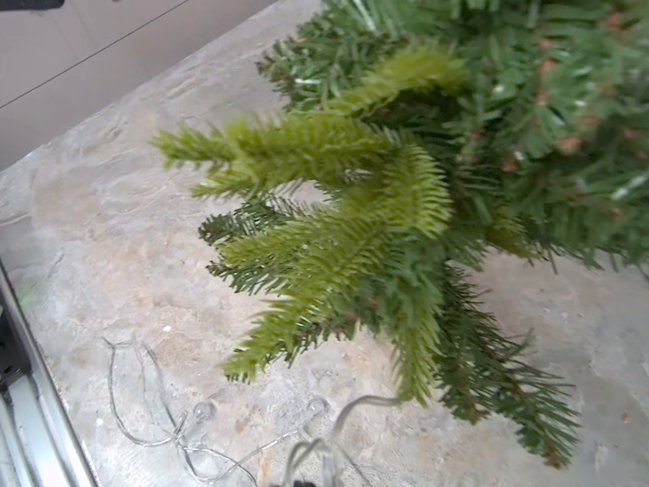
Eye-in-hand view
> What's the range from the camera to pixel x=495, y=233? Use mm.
168
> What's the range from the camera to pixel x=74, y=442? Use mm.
366
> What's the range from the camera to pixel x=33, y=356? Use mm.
420
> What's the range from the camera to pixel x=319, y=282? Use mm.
138
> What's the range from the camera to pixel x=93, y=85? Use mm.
708
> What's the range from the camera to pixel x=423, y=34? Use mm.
155
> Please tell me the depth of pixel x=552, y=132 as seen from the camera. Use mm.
138
